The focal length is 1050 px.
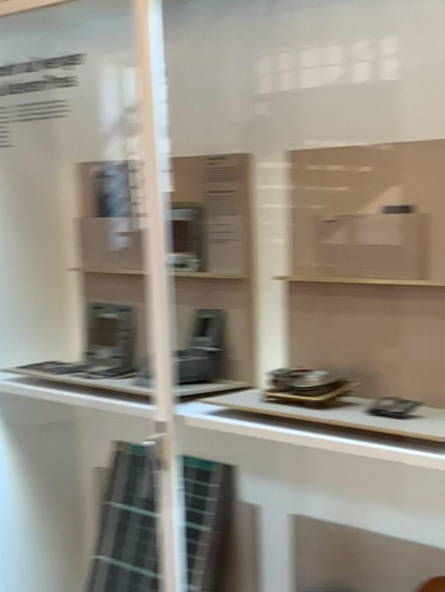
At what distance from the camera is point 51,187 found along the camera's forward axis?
3.27 m

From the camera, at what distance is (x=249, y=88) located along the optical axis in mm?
2699

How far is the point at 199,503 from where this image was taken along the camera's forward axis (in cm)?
286

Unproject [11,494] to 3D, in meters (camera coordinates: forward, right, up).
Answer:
(3.32, -0.66, -0.62)

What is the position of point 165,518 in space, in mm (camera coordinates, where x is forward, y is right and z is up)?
(2389, -132, -510)

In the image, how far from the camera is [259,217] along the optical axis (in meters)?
2.70

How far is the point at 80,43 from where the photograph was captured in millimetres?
3160

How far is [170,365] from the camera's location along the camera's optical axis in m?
2.86

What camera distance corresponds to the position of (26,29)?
3184mm

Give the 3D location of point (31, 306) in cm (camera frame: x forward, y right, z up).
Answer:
(333, -59, -4)

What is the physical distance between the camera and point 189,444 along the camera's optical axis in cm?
260

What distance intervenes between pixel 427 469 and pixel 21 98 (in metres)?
1.82

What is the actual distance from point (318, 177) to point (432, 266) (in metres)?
0.41

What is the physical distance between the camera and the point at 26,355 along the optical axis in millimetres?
3328
